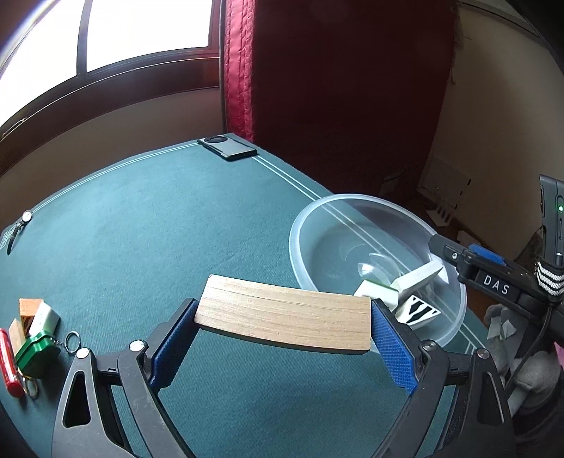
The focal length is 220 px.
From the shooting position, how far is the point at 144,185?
313 millimetres

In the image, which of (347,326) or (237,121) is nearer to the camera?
(347,326)

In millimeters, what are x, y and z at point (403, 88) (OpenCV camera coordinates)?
(569, -708, 719)

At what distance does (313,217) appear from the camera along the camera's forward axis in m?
0.253

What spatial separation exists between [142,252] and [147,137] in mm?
505

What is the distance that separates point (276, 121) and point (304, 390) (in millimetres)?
540

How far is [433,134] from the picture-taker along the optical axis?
1.300 m

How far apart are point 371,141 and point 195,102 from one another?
2.239 feet

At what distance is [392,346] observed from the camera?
7.6 cm

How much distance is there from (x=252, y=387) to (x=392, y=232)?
0.267 m

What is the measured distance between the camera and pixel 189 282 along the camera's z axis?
0.198 meters

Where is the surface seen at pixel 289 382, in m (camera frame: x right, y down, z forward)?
(0.005, 0.112, 0.143)

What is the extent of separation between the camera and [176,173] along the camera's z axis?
347mm

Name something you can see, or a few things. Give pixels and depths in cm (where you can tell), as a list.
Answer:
- zebra-striped wedge [420,310]: 16.7 cm
- red curtain [334,87]: 51.6 cm
- white block [420,276]: 19.4 cm
- keyring [33,352]
- orange-brown block [30,307]
- dark phone [227,147]: 43.0 cm

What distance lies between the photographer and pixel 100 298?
0.162 metres

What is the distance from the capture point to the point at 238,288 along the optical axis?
0.356ft

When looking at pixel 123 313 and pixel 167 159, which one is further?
pixel 167 159

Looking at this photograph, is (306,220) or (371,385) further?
(306,220)
